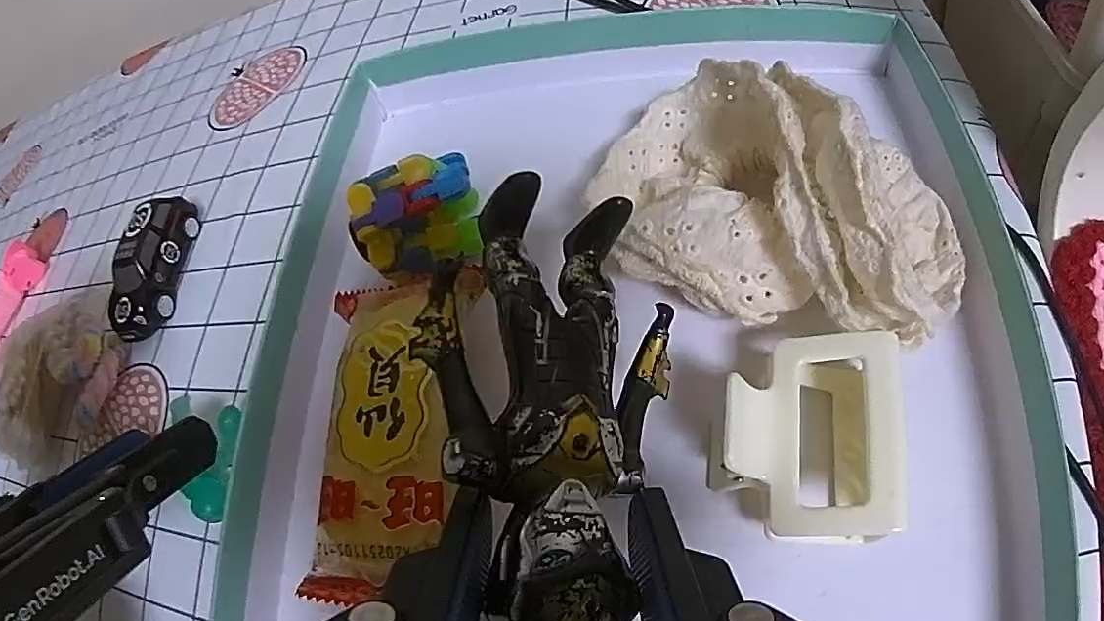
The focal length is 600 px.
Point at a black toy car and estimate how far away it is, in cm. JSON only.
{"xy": [153, 246], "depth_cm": 22.7}
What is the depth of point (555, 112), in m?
0.236
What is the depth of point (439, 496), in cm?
15.1
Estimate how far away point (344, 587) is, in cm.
15.3
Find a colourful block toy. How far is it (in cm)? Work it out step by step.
Location: (414, 211)
Endpoints: (352, 239), (477, 192)
Apparent size = √((477 − 352)² + (239 − 192)²) = 134 px
Actual size ≈ 4.4 cm
Depth = focal length × actual size ÷ apparent size = 600 × 4.4 ÷ 134 = 19.7 cm
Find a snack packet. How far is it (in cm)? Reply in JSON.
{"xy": [387, 497], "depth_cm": 15.5}
